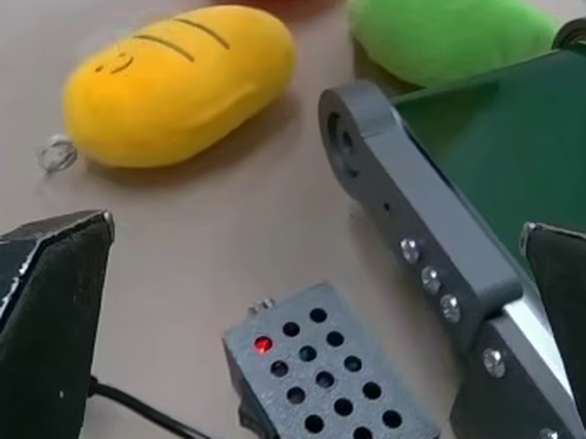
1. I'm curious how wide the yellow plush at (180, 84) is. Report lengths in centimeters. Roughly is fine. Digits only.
6
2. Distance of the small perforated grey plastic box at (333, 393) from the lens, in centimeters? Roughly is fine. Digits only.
20
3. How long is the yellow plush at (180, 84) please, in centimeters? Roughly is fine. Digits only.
10
